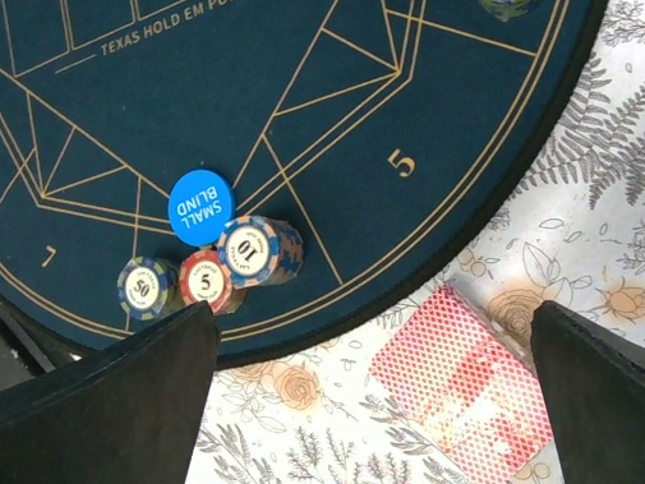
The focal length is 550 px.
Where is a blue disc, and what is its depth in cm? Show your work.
Pixel: (202, 201)
Opposite edges: (179, 237), (219, 176)
Apparent size = sqrt((219 - 179)^2 + (237 - 176)^2) = 73 px
Real size ≈ 4.9 cm
Distance from the camera = focal length * real size / apparent size = 550 * 4.9 / 73 = 36.9 cm
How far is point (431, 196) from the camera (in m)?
0.313
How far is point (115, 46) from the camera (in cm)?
39.3
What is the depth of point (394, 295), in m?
0.320
